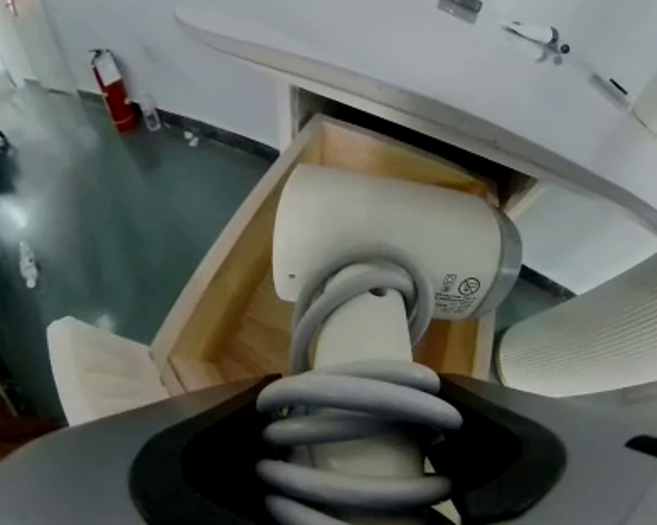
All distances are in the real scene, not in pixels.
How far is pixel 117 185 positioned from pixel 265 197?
1.20 metres

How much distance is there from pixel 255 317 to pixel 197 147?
1.10 metres

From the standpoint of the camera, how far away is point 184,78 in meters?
0.82

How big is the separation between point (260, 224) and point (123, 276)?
92.8cm

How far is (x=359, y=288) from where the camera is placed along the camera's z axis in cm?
9.9

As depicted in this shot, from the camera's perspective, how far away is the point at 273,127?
34.11 inches

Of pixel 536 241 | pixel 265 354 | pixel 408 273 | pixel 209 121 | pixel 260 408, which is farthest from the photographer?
pixel 209 121

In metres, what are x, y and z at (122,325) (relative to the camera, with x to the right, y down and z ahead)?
(-0.728, 0.227, 0.765)

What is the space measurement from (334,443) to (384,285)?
0.196 ft

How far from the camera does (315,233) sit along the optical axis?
0.372 ft

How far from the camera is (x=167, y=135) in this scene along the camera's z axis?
3.492 feet

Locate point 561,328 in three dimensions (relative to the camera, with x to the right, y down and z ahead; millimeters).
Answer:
(703, 214, 586)

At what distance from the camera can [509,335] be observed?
802 mm

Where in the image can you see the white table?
[486, 128]

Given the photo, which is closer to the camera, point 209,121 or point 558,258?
point 558,258

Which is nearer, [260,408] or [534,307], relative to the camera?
[260,408]

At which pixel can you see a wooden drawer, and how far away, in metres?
[231, 293], 0.224 metres

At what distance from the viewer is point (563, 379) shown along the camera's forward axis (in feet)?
1.77

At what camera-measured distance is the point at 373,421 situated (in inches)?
2.56

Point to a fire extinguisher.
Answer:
(110,86)

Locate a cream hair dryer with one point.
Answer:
(396,243)
